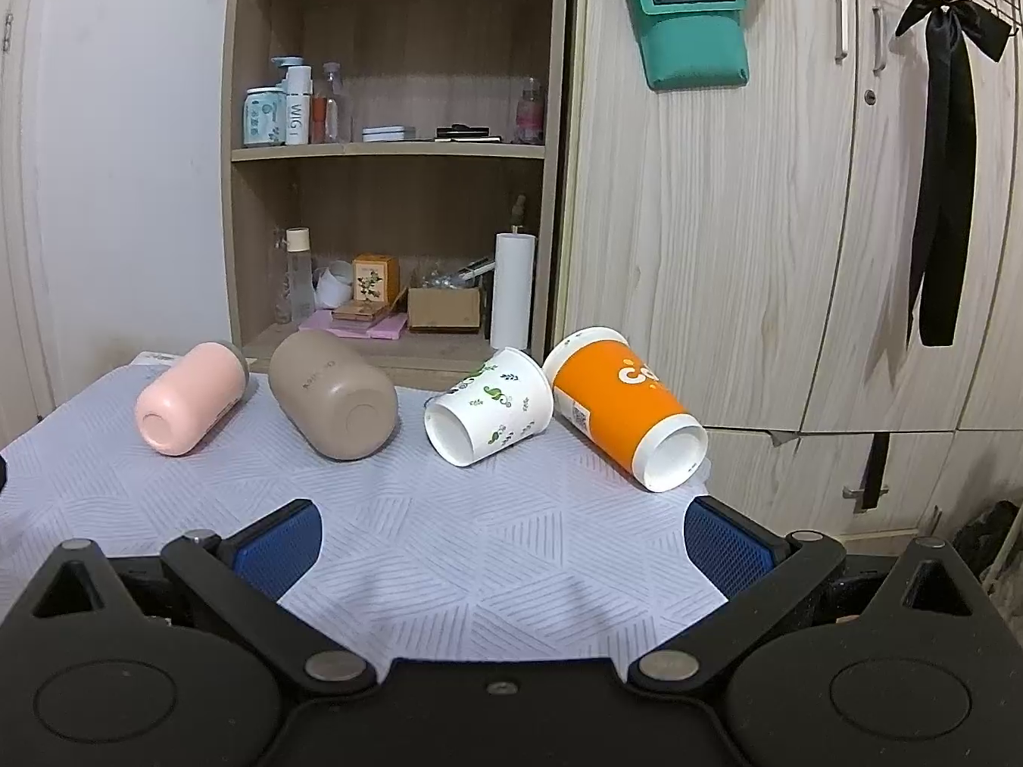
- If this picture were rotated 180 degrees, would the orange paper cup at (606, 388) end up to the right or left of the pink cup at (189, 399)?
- Left.
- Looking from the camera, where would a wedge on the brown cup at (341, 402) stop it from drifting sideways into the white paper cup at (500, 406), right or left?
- Right.
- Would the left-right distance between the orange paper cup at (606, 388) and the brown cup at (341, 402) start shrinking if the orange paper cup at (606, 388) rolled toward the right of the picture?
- No.
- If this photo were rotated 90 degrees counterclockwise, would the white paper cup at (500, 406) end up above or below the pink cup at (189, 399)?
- Above.
